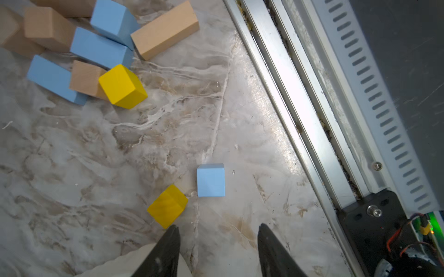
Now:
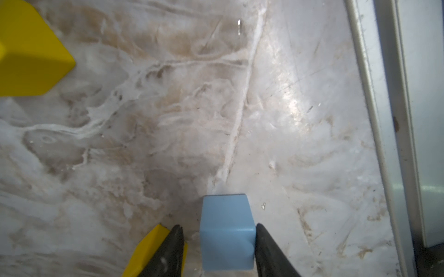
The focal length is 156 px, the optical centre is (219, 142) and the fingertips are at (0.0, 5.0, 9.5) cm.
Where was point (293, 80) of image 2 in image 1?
[242, 105]
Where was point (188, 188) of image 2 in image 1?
[191, 159]
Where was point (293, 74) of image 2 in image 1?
[241, 102]
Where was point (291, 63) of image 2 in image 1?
[240, 98]
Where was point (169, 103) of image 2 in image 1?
[185, 114]
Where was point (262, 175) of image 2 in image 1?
[231, 152]
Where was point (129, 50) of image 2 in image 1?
[171, 91]
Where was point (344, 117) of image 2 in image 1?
[269, 122]
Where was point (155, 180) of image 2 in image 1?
[174, 154]
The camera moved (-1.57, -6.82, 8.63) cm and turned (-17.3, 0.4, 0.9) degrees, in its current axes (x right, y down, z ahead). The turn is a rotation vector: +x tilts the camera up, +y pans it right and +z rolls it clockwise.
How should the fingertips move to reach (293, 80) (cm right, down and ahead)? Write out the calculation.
In image 1: (242, 105)
Lens distortion: small
With the camera's turn undone = (242, 105) rotated by (17.3, -0.4, -0.9) degrees = (243, 49)
Shift in x = 243 − 293 = -50 px
Pixels from centre = 243 − 219 = 24 px
Depth = (focal length × move right − pixels from centre × move ahead) ÷ shift = (156 × (-1.57) − 24 × 8.63) ÷ (-50) = (-244.92 − 207.12) ÷ (-50) = -452.04 ÷ (-50) = 9.0 cm
Right of the camera ≈ 4.3 cm
Down from the camera ≈ -3.4 cm
From the fingertips = (right, down, depth) − fingertips = (4.3, -3.4, 9.0) − (0.0, 5.0, 9.5) = (4.3, -8.4, -0.5) cm
If I closed now, would that point be between the fingertips? no
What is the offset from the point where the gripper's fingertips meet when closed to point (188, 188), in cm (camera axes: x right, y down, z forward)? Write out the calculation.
In image 1: (191, 159)
Lens distortion: small
With the camera's turn undone = (191, 159) rotated by (17.3, -0.4, -0.9) degrees = (189, 112)
Shift in y = 112 − 188 = -76 px
Pixels from centre = 112 − 142 = -30 px
Depth = (focal length × move down − pixels from centre × move ahead) ÷ shift = (156 × (-6.82) − (-30) × 8.63) ÷ (-76) = (-1063.92 − (-258.9)) ÷ (-76) = -805.02 ÷ (-76) = 10.6 cm
Right of the camera ≈ -2.1 cm
Down from the camera ≈ 2.9 cm
From the fingertips = (right, down, depth) − fingertips = (-2.1, 2.9, 10.6) − (0.0, 5.0, 9.5) = (-2.1, -2.1, 1.1) cm
If I closed now, would that point be between the fingertips? no
